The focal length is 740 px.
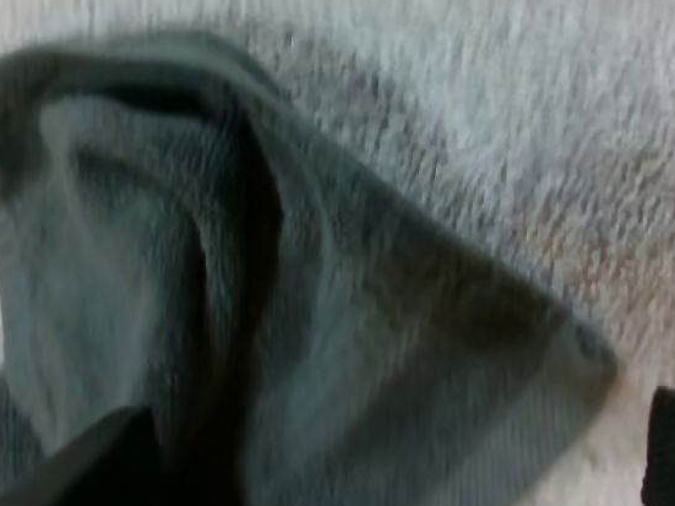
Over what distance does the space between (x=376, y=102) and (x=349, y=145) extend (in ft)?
0.046

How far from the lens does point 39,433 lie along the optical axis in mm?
240

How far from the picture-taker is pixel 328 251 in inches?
7.84

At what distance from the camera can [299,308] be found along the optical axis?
0.212 m

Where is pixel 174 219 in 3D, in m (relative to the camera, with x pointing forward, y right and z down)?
(0.203, -0.044, -0.009)

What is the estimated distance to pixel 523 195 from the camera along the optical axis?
18.9 centimetres

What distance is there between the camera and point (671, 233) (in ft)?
0.563

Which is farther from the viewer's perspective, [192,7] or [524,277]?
[192,7]

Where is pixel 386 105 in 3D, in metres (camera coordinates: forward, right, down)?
(0.208, 0.014, -0.041)

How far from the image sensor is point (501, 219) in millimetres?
192

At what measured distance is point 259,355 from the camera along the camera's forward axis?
0.218 metres

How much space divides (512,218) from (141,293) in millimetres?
102

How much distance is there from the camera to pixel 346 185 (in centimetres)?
19.3

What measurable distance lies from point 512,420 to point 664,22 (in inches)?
4.00

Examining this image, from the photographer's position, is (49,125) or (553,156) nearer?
(553,156)

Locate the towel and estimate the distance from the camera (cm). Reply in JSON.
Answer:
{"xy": [330, 342], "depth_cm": 20.4}

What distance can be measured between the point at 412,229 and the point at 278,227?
4.0 cm
